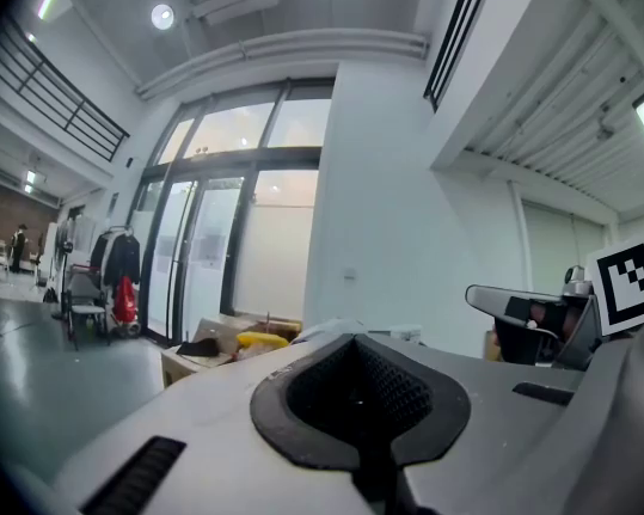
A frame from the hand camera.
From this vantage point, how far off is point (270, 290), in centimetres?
Looks like 194 centimetres.

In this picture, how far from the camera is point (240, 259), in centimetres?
Maybe 205 centimetres.

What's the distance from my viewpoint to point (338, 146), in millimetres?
1734 millimetres.

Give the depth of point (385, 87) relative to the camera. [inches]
It's about 71 inches away.

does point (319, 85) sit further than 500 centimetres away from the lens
No

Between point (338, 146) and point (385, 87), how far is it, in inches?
roughly 53 inches

